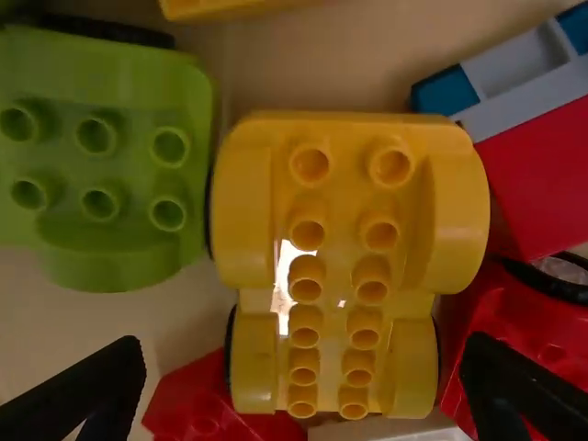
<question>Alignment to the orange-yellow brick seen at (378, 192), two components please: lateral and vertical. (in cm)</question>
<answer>right: 2 and up: 4</answer>
